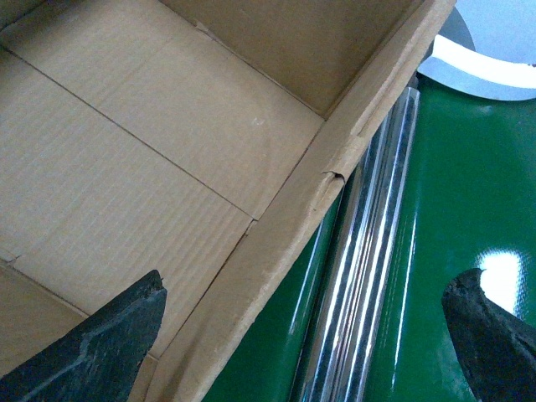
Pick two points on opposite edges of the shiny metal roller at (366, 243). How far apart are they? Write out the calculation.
Actual span ≈ 6.5 cm
Edge pixels: (337, 237), (392, 250)
Span in the image = √((392 − 337)² + (250 − 237)²) = 57 px
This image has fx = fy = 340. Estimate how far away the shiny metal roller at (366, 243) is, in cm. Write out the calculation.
Depth = focal length × actual span / span in the image = 340 × 6.5 / 57 = 38.8 cm
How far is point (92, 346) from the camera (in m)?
0.07
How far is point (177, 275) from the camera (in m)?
0.30
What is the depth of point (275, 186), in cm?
34.5
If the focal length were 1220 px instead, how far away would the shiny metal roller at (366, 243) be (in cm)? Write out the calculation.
Depth = focal length × actual span / span in the image = 1220 × 6.5 / 57 = 139.1 cm
